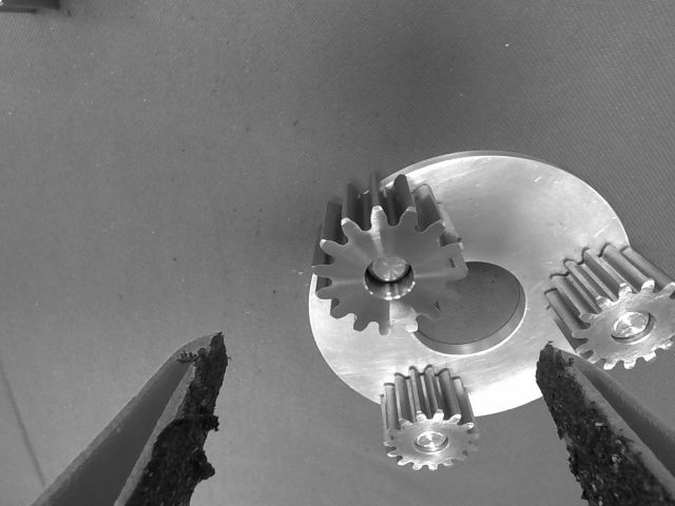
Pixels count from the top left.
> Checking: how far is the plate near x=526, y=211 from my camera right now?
15.5 cm
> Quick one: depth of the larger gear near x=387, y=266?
13.8 cm
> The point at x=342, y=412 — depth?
22.6 cm
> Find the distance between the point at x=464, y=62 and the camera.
13.9 cm
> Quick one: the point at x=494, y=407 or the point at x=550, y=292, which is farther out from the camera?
the point at x=494, y=407
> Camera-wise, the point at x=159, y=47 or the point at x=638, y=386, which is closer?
the point at x=159, y=47
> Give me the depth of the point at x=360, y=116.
14.8 cm
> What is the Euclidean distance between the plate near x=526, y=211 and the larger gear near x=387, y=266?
6.1 cm
